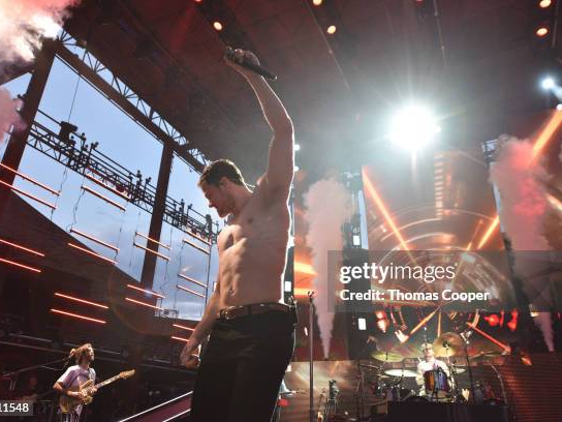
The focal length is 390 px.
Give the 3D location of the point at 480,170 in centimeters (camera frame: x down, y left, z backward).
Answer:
(-86, -421, -834)

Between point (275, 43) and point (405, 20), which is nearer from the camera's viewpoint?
point (405, 20)

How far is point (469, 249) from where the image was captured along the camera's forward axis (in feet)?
25.8

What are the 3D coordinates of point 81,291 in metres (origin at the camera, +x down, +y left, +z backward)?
(2.55, 6.36, -12.24)

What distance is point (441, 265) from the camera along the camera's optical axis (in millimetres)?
7831

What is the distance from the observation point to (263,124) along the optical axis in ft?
33.4

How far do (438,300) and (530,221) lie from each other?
7.82 ft

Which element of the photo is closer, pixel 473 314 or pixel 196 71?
pixel 473 314

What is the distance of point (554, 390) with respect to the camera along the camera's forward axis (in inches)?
287

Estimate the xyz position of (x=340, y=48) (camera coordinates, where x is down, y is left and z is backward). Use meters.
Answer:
(-2.94, -1.07, -7.07)

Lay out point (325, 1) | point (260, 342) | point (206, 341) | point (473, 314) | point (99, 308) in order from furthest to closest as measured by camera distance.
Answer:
point (99, 308) → point (473, 314) → point (325, 1) → point (206, 341) → point (260, 342)

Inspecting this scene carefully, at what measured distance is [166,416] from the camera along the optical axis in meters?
2.05

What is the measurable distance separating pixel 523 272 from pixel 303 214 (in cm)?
448

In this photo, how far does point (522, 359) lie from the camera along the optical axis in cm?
743

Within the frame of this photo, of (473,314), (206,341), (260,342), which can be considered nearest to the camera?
(260,342)

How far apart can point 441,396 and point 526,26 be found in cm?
696

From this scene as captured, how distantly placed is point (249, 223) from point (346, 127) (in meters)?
8.31

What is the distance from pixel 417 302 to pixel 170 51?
7.40 m

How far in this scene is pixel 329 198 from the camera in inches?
351

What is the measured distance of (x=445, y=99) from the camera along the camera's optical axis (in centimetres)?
876

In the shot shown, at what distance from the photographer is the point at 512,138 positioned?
877cm

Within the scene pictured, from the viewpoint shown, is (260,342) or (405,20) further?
(405,20)

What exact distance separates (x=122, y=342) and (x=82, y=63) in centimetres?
907
